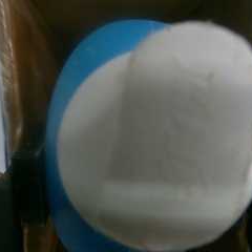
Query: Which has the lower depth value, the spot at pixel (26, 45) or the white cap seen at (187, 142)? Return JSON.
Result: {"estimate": "white cap seen at (187, 142)"}
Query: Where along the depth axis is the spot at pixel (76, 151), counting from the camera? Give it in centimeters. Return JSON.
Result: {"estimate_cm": 6.9}
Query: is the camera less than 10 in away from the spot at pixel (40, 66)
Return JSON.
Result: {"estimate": true}
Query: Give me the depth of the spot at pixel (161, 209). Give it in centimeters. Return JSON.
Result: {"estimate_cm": 6.7}
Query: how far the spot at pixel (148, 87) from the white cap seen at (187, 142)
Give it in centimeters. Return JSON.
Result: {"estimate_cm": 1.8}
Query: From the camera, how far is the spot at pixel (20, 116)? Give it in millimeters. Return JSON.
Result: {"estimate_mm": 83}
